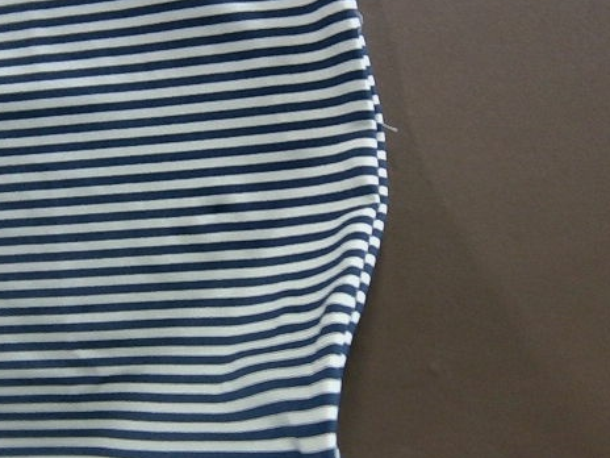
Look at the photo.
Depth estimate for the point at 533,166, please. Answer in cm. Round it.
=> 20 cm
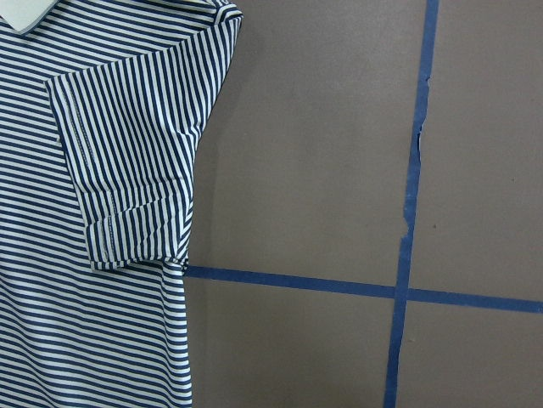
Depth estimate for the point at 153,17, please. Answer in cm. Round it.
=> 33 cm
